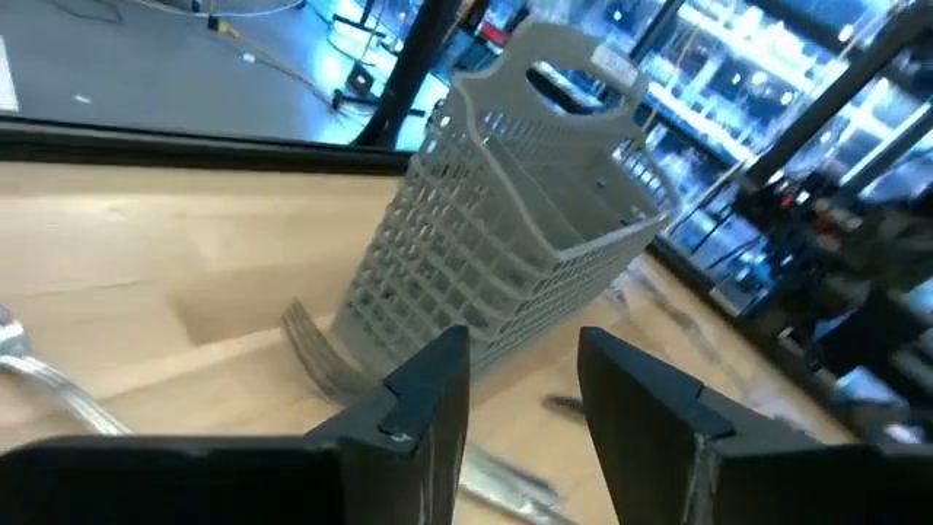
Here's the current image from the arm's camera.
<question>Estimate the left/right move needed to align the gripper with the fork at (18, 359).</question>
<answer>left: 191 millimeters</answer>
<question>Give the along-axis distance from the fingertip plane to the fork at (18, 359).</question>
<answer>66 millimeters</answer>
